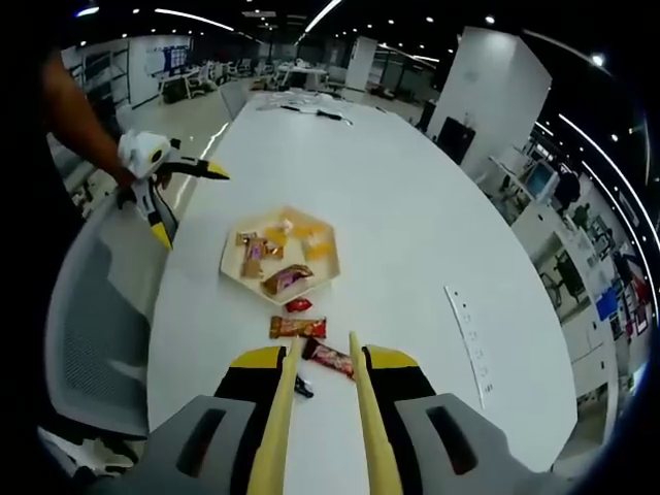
Pixel x=396, y=155 or pixel x=395, y=401, farther from camera?
Pixel x=396, y=155.
Can you tell how much farther the camera is from pixel x=479, y=167 than from pixel x=310, y=399?
1.841 meters.
What's the distance from my viewpoint to pixel x=424, y=235?
0.528 meters.
